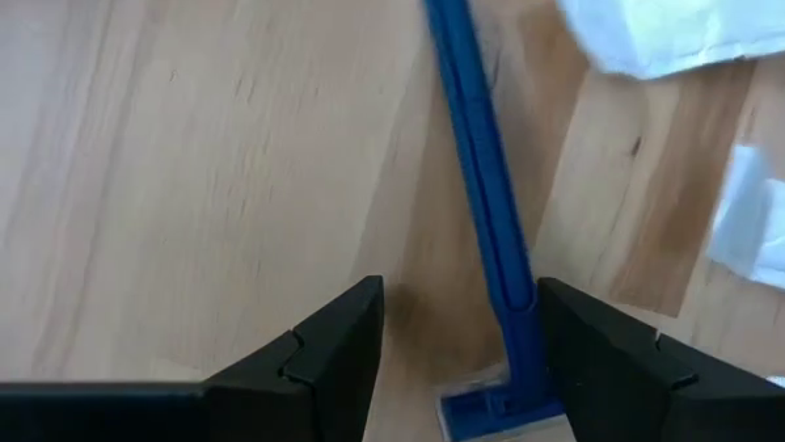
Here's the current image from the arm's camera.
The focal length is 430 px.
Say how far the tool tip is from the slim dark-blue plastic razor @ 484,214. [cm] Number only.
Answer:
2.4
